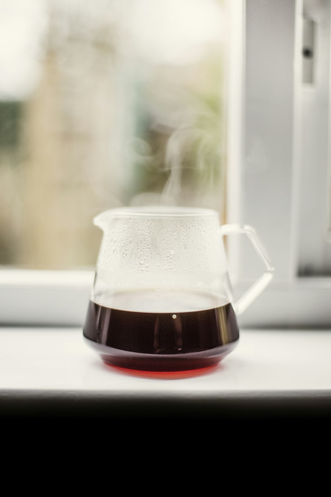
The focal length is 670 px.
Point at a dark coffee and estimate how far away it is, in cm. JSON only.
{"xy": [161, 336], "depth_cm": 46.6}
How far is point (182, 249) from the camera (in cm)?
49.7
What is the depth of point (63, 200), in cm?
66.8
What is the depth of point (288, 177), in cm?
60.8
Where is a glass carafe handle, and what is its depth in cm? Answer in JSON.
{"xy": [263, 259], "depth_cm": 52.9}
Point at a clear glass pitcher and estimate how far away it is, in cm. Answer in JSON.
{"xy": [165, 289], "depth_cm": 50.7}
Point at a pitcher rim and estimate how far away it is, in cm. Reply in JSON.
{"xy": [154, 212], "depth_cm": 54.9}
